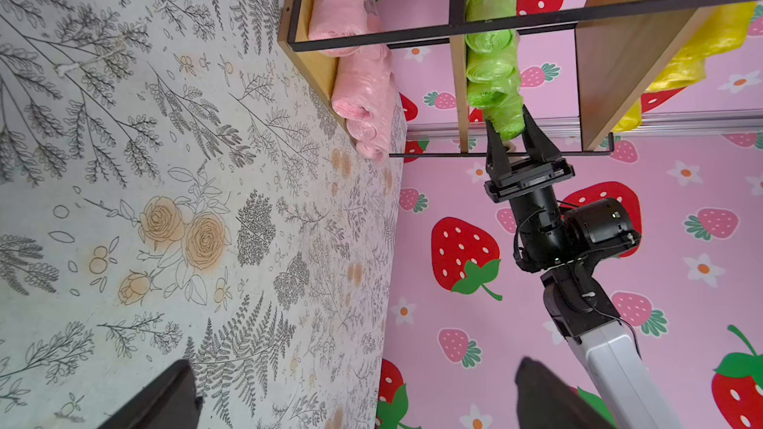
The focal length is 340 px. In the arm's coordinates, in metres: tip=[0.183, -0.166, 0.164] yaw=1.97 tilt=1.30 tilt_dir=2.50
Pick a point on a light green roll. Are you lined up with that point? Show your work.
Light green roll: at (496, 64)
Where the gripper would land if it went straight down: (17, 313)
Gap right in the picture ≈ 0.276 m
Gap up in the picture ≈ 0.172 m
Picture right, in the arm's axes = (cos(yaw), sin(yaw)) = (cos(1.97), sin(1.97)) = (-0.389, 0.921)
Picture up, in the arm's axes = (-sin(yaw), cos(yaw)) = (-0.921, -0.389)
Move = gap right × picture right + gap up × picture up = 0.276 × (-0.389, 0.921) + 0.172 × (-0.921, -0.389) = (-0.266, 0.187) m
Target = tip + move = (0.183, -0.166) + (-0.266, 0.187) = (-0.083, 0.021) m
Length of the move = √((-0.266)² + 0.187²) = 0.325 m
Lined up (within 0.02 m)? 0.325 ≥ 0.02, so no
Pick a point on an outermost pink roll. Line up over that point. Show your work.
Outermost pink roll: at (339, 16)
Where the gripper would land if it went straight down: (17, 313)
Gap right in the picture ≈ 0.224 m
Gap up in the picture ≈ 0.219 m
Picture right, in the arm's axes = (cos(yaw), sin(yaw)) = (cos(1.97), sin(1.97)) = (-0.389, 0.921)
Picture up, in the arm's axes = (-sin(yaw), cos(yaw)) = (-0.921, -0.389)
Move = gap right × picture right + gap up × picture up = 0.224 × (-0.389, 0.921) + 0.219 × (-0.921, -0.389) = (-0.289, 0.121) m
Target = tip + move = (0.183, -0.166) + (-0.289, 0.121) = (-0.106, -0.045) m
Length of the move = √((-0.289)² + 0.121²) = 0.313 m
Already lined up (within 0.02 m)? 0.313 ≥ 0.02, so no
